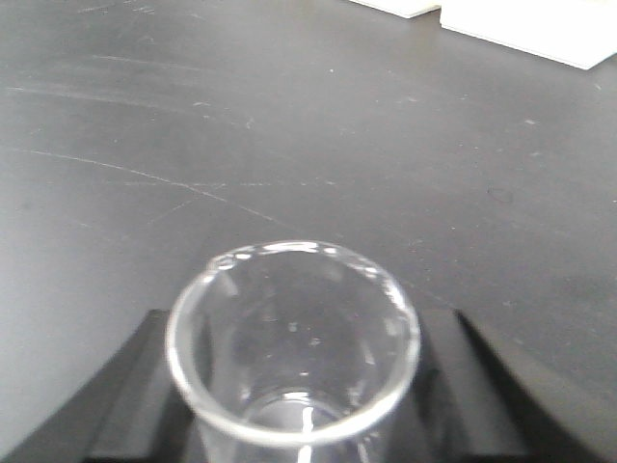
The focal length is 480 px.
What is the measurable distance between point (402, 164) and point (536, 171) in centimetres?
6.7

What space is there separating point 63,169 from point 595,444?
0.249 metres

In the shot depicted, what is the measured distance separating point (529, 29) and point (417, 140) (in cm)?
16.1

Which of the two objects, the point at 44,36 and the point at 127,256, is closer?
the point at 127,256

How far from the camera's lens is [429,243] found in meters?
0.202

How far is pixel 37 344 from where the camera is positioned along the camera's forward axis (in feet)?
0.532

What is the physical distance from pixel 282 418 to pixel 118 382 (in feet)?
0.214

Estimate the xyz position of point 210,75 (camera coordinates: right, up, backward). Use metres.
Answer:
(-0.068, 0.100, -0.335)

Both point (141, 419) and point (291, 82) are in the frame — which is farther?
point (291, 82)

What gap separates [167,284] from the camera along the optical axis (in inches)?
7.24

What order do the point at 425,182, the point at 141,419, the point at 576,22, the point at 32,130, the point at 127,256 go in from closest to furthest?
1. the point at 141,419
2. the point at 127,256
3. the point at 425,182
4. the point at 32,130
5. the point at 576,22

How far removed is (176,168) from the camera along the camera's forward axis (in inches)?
9.65

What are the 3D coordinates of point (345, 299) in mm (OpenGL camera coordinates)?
(10, -21, -121)

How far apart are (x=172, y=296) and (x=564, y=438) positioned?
0.143 meters

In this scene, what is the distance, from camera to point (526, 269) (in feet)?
0.627

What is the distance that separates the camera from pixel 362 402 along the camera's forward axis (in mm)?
132

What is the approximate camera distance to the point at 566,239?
20.5 centimetres

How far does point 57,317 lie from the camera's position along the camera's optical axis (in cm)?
17.1

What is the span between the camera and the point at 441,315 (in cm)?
10.3

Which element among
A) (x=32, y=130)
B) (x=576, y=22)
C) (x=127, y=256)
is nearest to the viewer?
(x=127, y=256)

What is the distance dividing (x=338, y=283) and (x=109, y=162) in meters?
0.176

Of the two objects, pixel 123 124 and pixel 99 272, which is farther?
pixel 123 124

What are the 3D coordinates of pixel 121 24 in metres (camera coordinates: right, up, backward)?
(-0.160, 0.168, -0.417)
